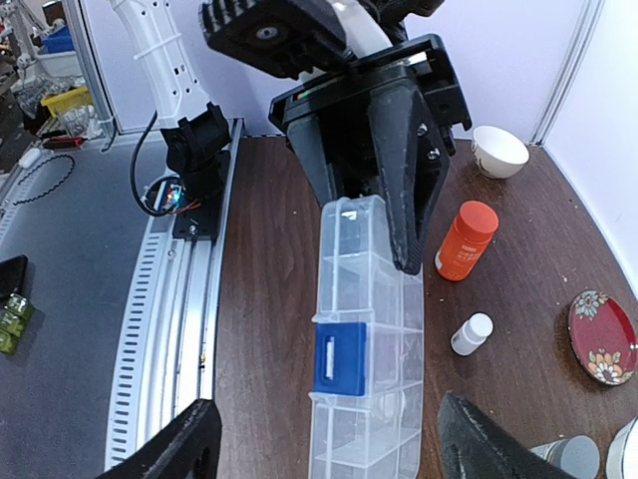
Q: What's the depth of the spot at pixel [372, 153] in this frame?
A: 6.6 inches
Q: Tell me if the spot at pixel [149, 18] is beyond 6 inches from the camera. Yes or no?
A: yes
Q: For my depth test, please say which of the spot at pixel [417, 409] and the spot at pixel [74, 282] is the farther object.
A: the spot at pixel [74, 282]
